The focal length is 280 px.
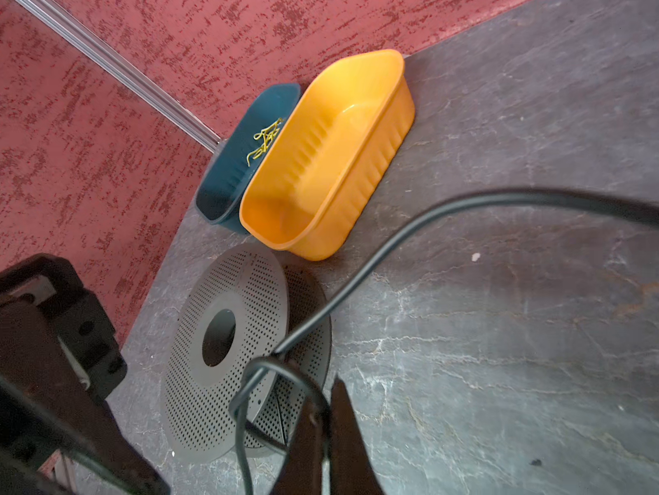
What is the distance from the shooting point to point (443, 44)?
35.4 cm

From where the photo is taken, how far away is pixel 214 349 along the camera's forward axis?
30.4 centimetres

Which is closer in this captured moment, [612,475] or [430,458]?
[612,475]

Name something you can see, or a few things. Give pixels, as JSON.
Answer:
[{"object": "thin black cable", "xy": [508, 198]}]

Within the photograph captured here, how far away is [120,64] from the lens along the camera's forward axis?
0.599 metres

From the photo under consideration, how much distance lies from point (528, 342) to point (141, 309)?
0.691 meters

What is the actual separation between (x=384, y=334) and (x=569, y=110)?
0.233m

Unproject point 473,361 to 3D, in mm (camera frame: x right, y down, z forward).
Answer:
(104, 77, 206)

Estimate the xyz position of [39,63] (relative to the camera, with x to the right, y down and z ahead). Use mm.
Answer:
(-574, -340, 521)

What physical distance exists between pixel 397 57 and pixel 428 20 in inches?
5.54

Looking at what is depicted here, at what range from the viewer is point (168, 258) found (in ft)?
2.058

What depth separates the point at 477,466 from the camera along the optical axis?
0.600 ft

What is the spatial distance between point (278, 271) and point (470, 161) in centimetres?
21.0

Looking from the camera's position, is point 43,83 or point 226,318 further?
point 43,83

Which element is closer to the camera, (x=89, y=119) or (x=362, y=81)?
(x=362, y=81)

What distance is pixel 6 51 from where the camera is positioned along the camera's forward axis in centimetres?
48.8

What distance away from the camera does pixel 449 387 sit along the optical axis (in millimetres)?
208

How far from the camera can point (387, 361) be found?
0.796 feet
